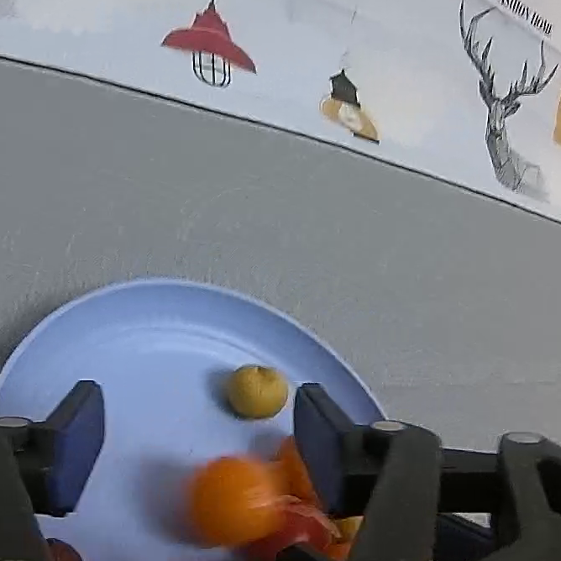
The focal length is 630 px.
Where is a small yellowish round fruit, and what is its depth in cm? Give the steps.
Position in the image: (255, 390)
Edge pixels: (257, 364), (257, 418)
Span in the image = 418 - 364 = 54 px
Actual span ~ 2.4 cm
Depth = focal length * actual span / span in the image = 630 * 2.4 / 54 = 28.0 cm
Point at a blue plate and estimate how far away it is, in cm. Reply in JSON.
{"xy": [162, 344], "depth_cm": 27.5}
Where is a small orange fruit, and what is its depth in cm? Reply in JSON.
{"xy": [232, 492], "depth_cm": 21.5}
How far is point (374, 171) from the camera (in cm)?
48.8
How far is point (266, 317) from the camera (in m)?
0.294
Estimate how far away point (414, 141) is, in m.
0.556
